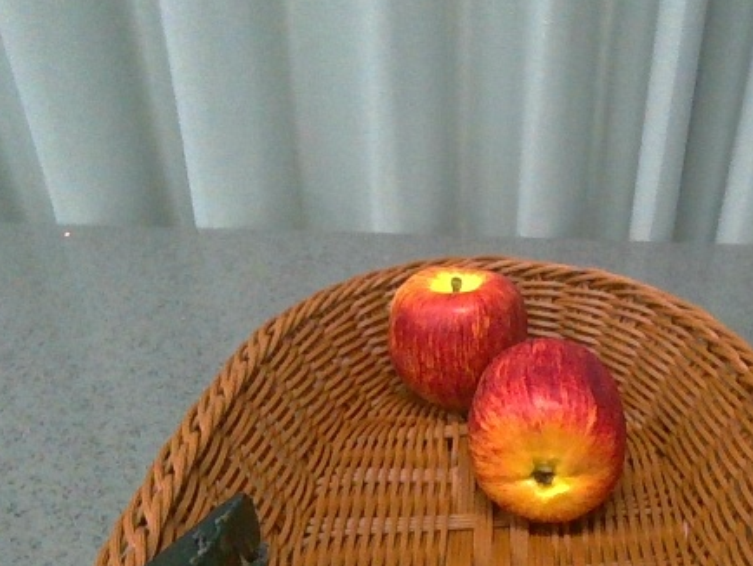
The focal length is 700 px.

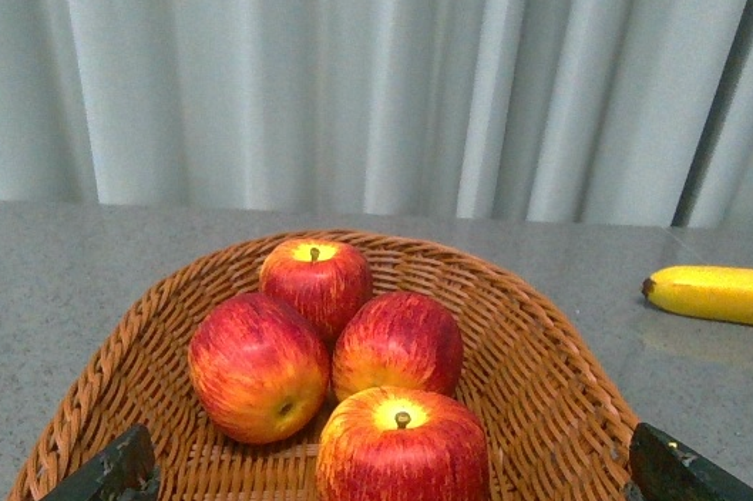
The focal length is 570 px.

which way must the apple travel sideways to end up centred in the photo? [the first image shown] left
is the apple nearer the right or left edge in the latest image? left
